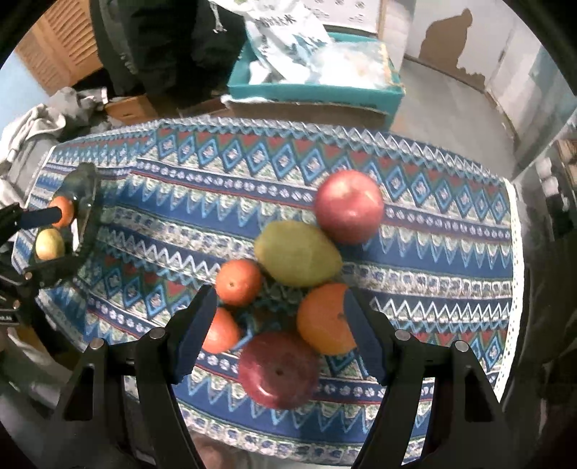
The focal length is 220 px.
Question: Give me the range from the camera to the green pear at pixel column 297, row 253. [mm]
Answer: Approximately 188 millimetres

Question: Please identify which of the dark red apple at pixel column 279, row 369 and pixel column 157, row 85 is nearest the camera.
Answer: The dark red apple at pixel column 279, row 369

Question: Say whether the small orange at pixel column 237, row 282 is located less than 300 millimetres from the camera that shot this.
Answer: Yes

